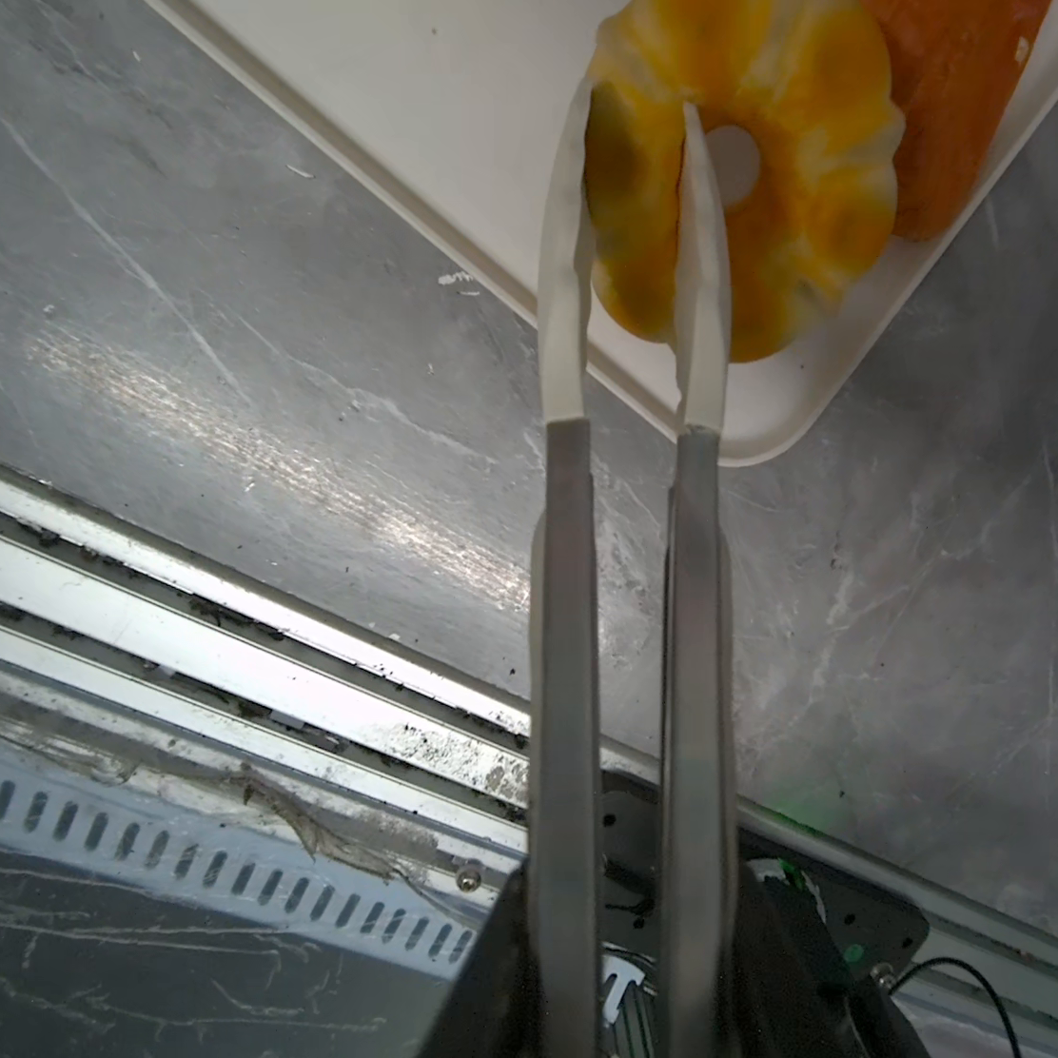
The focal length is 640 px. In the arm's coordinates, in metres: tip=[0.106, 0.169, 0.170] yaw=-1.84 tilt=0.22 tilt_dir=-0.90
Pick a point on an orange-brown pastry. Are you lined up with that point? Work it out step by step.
Orange-brown pastry: at (960, 32)
Going straight down, the gripper lands at: (560, 546)
Error right in the picture ≈ 0.114 m
Error up in the picture ≈ 0.152 m
Picture right, in the arm's axes = (cos(yaw), sin(yaw)) = (cos(-1.84), sin(-1.84)) = (-0.266, -0.964)
Picture up, in the arm's axes = (-sin(yaw), cos(yaw)) = (0.964, -0.266)
Move = error right × picture right + error up × picture up = 0.114 × (-0.266, -0.964) + 0.152 × (0.964, -0.266) = (0.116, -0.150) m
Goal = tip + move = (0.106, 0.169) + (0.116, -0.150) = (0.222, 0.019) m
Length of the move = √(0.116² + (-0.150)²) = 0.190 m
Lined up (within 0.02 m)? 0.190 ≥ 0.02, so no
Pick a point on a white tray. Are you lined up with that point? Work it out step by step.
White tray: at (421, 75)
Going straight down, the gripper lands at: (560, 546)
Error right in the picture ≈ -0.040 m
Error up in the picture ≈ 0.147 m
Picture right, in the arm's axes = (cos(yaw), sin(yaw)) = (cos(-1.84), sin(-1.84)) = (-0.266, -0.964)
Picture up, in the arm's axes = (-sin(yaw), cos(yaw)) = (0.964, -0.266)
Move = error right × picture right + error up × picture up = -0.040 × (-0.266, -0.964) + 0.147 × (0.964, -0.266) = (0.152, -0.001) m
Goal = tip + move = (0.106, 0.169) + (0.152, -0.001) = (0.258, 0.168) m
Length of the move = √(0.152² + (-0.001)²) = 0.152 m
Lined up (within 0.02 m)? 0.152 ≥ 0.02, so no
